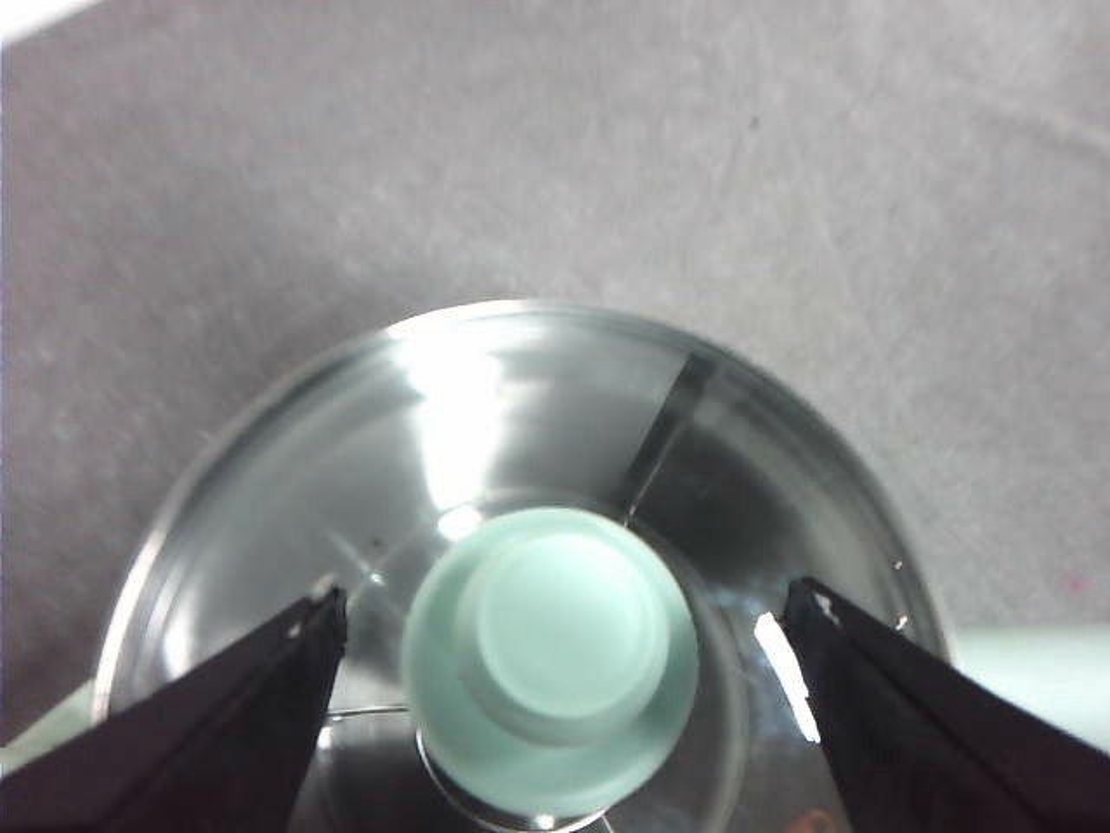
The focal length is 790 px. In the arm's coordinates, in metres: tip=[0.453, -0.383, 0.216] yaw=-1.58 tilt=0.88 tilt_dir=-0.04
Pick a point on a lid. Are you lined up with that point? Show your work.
Lid: pixel (552, 653)
Spot straight below the gripper: (574, 606)
Error right in the image ≈ -0.004 m
Error up in the image ≈ -0.010 m
Image right, in the arm's axes = (cos(yaw), sin(yaw)) = (cos(-1.58), sin(-1.58)) = (-0.009, -1.000)
Image up, in the arm's axes = (-sin(yaw), cos(yaw)) = (1.000, -0.009)
Move = error right × image right + error up × image up = -0.004 × (-0.009, -1.000) + (-0.010) × (1.000, -0.009) = (-0.010, 0.004) m
New position = tip + move = (0.453, -0.383) + (-0.010, 0.004) = (0.443, -0.379) m
Distance to move = √((-0.010)² + 0.004²) = 0.011 m
Lined up (within 0.02 m)? 0.011 < 0.02, so yes
